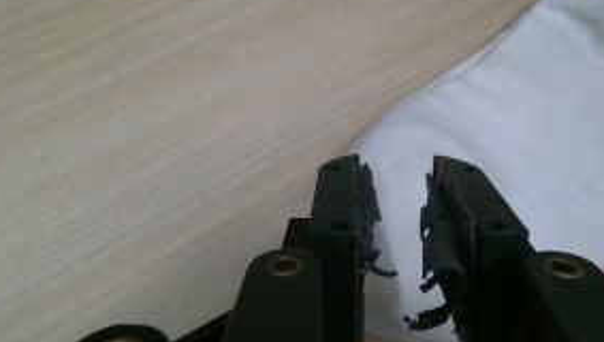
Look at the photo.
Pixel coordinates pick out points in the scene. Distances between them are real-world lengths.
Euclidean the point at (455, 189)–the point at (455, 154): 61 mm
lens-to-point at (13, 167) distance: 142 mm
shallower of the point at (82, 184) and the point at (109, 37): the point at (82, 184)
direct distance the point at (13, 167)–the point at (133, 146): 32 mm
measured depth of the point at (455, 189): 87 mm
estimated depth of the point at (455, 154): 144 mm
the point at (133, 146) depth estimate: 149 mm
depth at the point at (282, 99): 162 mm
